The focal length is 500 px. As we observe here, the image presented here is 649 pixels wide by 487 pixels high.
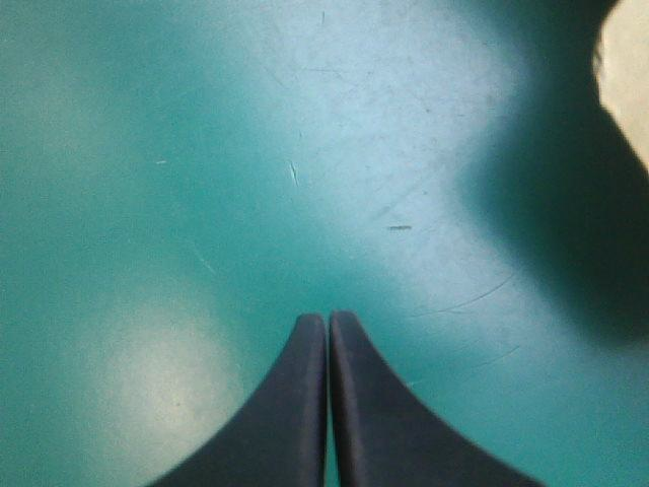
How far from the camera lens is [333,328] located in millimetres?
106

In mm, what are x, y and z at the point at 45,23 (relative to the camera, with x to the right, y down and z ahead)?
(-125, -89, 231)

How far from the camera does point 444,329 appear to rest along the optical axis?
203 millimetres

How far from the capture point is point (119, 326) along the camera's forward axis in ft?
0.697

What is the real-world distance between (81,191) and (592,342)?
220mm

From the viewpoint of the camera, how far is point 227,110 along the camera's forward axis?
21.9 centimetres

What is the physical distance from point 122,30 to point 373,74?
4.50 inches

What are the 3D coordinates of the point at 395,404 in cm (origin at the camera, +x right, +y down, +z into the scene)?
(1.2, 2.9, 7.8)

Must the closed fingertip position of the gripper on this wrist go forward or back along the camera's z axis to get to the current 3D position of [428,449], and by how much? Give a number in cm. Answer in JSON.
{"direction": "back", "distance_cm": 5.5}

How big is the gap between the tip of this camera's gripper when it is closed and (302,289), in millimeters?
89

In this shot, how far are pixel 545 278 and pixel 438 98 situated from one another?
8.5 centimetres

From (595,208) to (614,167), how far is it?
0.060 feet

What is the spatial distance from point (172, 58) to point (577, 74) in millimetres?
173

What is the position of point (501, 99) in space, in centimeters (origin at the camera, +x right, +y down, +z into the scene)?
(7.6, -5.0, 21.1)

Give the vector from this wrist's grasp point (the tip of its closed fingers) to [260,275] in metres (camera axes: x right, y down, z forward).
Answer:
(-0.027, -0.008, 0.090)

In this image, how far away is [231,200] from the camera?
21.5 cm

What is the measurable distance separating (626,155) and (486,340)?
3.70 inches

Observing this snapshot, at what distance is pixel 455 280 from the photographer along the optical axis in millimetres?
204

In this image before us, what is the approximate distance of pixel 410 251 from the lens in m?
0.207

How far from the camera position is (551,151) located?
20.8cm

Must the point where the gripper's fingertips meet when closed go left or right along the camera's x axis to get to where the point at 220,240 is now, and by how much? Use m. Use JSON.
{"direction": "left", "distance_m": 0.044}

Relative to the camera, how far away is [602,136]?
0.207 m
